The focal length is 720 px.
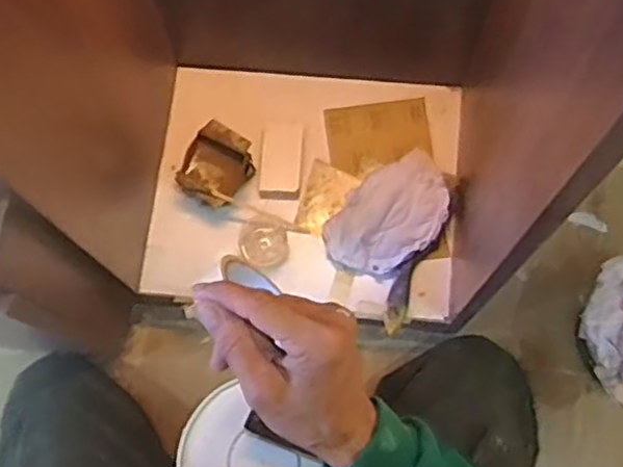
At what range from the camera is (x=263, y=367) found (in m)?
0.416

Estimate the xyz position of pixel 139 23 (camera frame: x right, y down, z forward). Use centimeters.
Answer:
(-20.5, -25.1, 85.8)

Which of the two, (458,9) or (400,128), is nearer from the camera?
(458,9)

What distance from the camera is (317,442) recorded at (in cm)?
42.5

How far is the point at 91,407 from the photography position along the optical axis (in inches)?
31.82

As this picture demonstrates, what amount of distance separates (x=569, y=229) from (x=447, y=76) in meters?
0.284

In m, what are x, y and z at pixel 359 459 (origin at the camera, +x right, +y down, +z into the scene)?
(0.030, 0.141, 0.447)

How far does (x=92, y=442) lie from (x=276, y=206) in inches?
14.40

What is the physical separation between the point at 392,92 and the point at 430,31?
4.75 inches

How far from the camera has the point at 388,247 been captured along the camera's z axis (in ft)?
2.982

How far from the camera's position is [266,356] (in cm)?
42.0

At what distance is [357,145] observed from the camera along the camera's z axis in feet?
3.247

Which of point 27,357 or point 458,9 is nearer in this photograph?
point 458,9

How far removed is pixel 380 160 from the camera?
988 millimetres

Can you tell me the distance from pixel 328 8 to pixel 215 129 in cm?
21.0

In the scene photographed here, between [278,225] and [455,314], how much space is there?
252mm

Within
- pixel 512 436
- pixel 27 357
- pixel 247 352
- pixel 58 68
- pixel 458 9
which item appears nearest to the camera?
pixel 247 352

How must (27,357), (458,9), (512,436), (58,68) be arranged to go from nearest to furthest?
(58,68) → (512,436) → (458,9) → (27,357)

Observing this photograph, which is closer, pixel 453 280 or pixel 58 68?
pixel 58 68

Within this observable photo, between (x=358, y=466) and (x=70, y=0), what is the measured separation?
48.4 centimetres

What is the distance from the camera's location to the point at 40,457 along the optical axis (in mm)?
758

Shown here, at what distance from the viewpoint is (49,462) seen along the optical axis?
29.43 inches

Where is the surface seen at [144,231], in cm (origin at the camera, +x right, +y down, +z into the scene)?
(-22.0, -0.3, 94.5)
